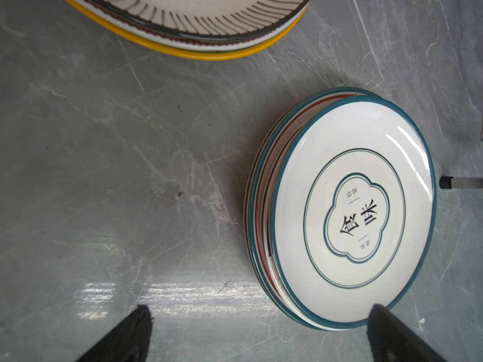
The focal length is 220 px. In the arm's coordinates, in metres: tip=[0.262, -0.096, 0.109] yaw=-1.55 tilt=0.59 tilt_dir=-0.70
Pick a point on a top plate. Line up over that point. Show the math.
Top plate: pixel (221, 18)
Spot straight below the gripper: (215, 251)
Error right in the image ≈ -0.003 m
Error up in the image ≈ 0.148 m
Image right, in the arm's axes = (cos(yaw), sin(yaw)) = (cos(-1.55), sin(-1.55)) = (0.021, -1.000)
Image up, in the arm's axes = (-sin(yaw), cos(yaw)) = (1.000, 0.021)
Move = error right * image right + error up * image up = -0.003 * (0.021, -1.000) + 0.148 * (1.000, 0.021) = (0.148, 0.006) m
Target = tip + move = (0.262, -0.096) + (0.148, 0.006) = (0.410, -0.090) m
Distance to move = sqrt(0.148^2 + 0.006^2) = 0.148 m
Lined up already (within 0.02 m)? 0.148 >= 0.02, so no
